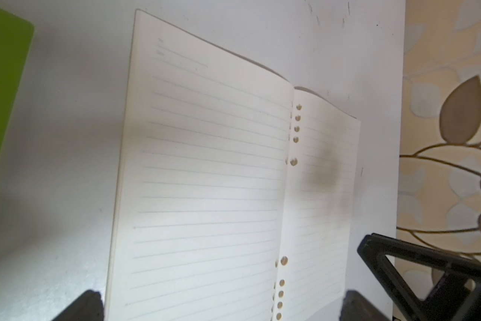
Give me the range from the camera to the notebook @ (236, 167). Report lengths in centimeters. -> 18.9 cm
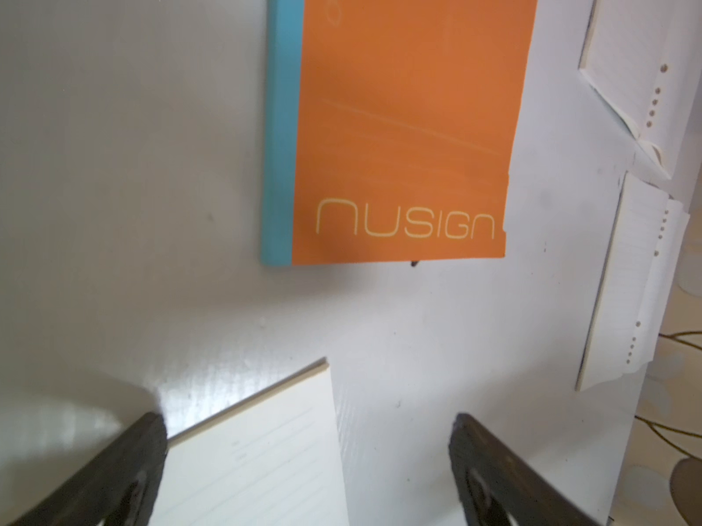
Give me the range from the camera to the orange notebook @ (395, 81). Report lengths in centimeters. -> 12.1 cm
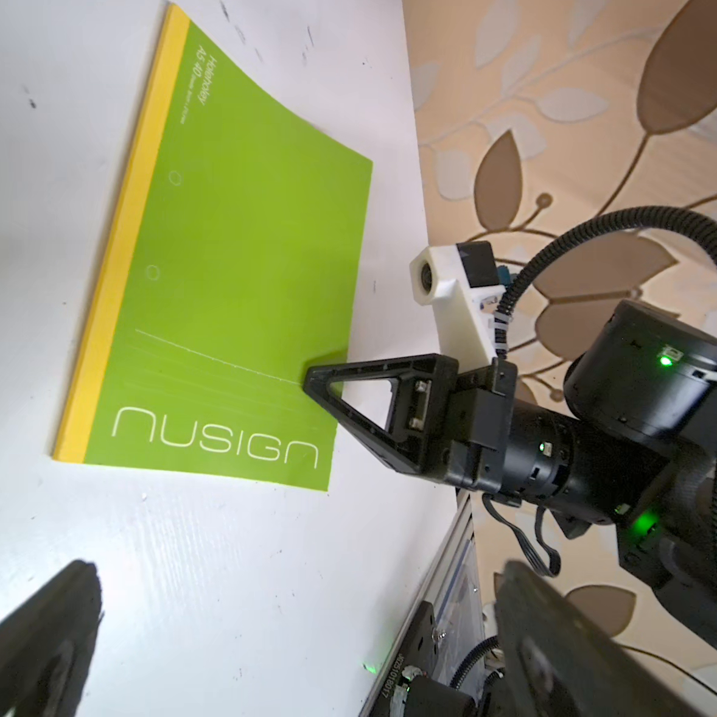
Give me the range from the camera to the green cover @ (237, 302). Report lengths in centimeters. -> 23.8 cm
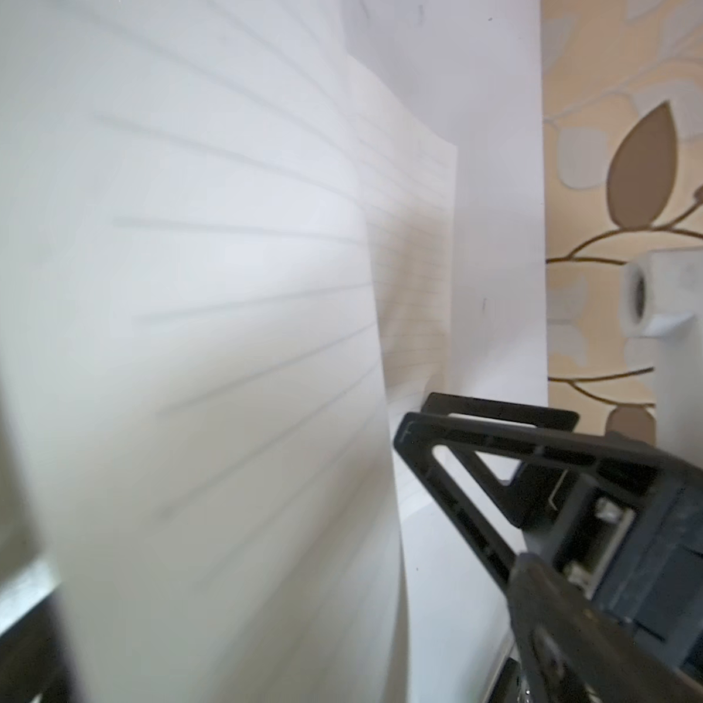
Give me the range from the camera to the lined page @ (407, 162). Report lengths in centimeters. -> 20.9 cm
